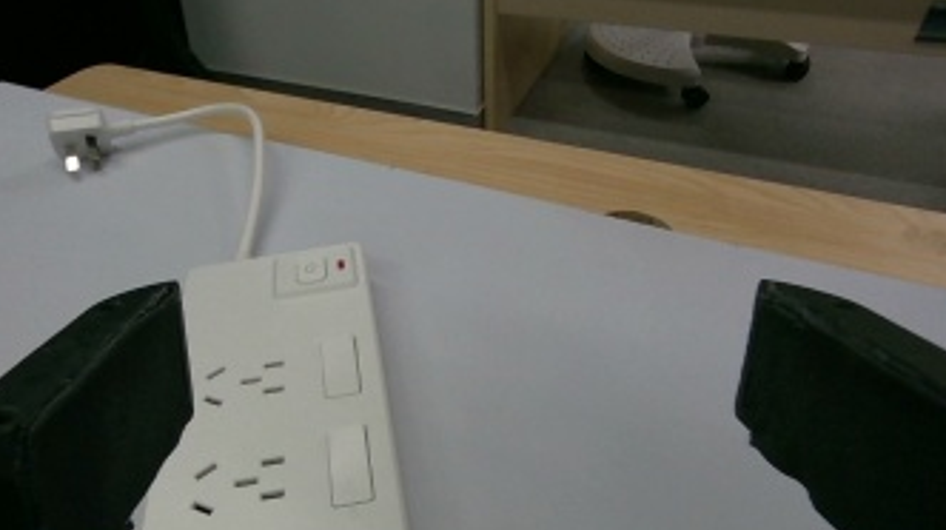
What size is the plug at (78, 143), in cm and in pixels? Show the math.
True size ≈ 4.2 cm
Endpoints: (78, 109), (78, 172)
Size in the image = 172 - 109 = 63 px
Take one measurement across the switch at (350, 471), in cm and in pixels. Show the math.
True size ≈ 2.6 cm
Endpoints: (346, 429), (353, 502)
Size in the image = √((353 - 346)² + (502 - 429)²) = 73 px
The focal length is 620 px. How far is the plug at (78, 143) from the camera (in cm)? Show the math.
Depth = focal length · true size / size in the image = 620 · 4.2 / 63 = 41.3 cm
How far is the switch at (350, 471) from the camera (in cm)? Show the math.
Depth = focal length · true size / size in the image = 620 · 2.6 / 73 = 22.1 cm
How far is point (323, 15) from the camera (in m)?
1.577
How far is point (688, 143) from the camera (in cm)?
149.7
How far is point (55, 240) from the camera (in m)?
0.363
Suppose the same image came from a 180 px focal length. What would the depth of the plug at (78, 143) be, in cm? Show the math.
Depth = focal length · true size / size in the image = 180 · 4.2 / 63 = 12.0 cm
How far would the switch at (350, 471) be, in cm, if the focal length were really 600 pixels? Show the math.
Depth = focal length · true size / size in the image = 600 · 2.6 / 73 = 21.4 cm
